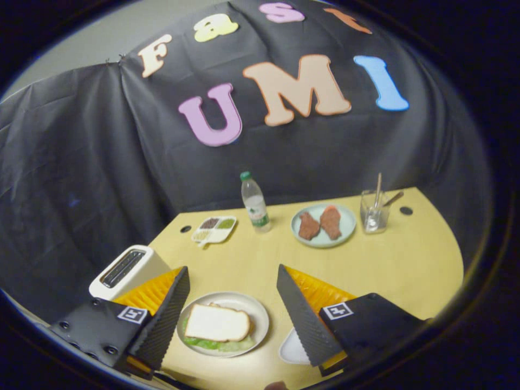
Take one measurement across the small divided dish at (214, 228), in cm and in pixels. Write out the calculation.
Real span ≈ 17.9 cm
Edge pixels: (191, 235), (236, 225)
Span in the image = sqrt((236 - 191)^2 + (235 - 225)^2) = 46 px
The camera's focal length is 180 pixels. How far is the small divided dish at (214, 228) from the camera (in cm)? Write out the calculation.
Distance from the camera = focal length * real span / span in the image = 180 * 17.9 / 46 = 70.0 cm
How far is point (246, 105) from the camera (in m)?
0.585
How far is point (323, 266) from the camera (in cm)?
37.6
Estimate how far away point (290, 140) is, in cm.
60.7
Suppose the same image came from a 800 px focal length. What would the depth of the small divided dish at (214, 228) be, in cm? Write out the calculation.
Distance from the camera = focal length * real span / span in the image = 800 * 17.9 / 46 = 311.3 cm
